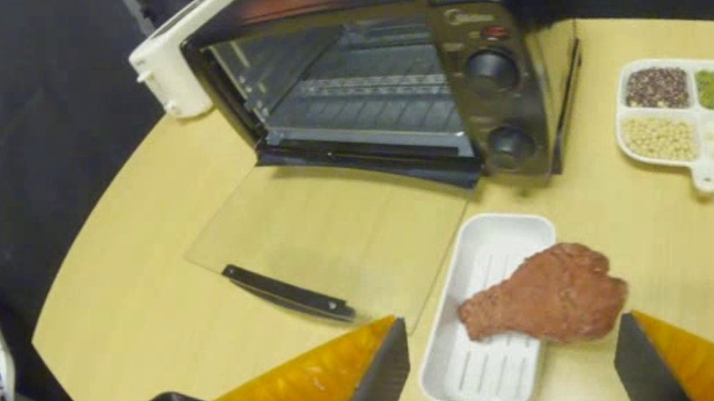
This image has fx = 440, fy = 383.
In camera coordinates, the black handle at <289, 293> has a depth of 350 millimeters.
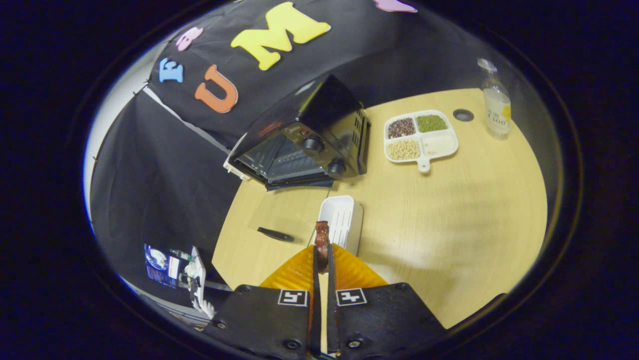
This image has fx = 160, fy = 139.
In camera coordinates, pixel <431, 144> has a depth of 280 millimeters.
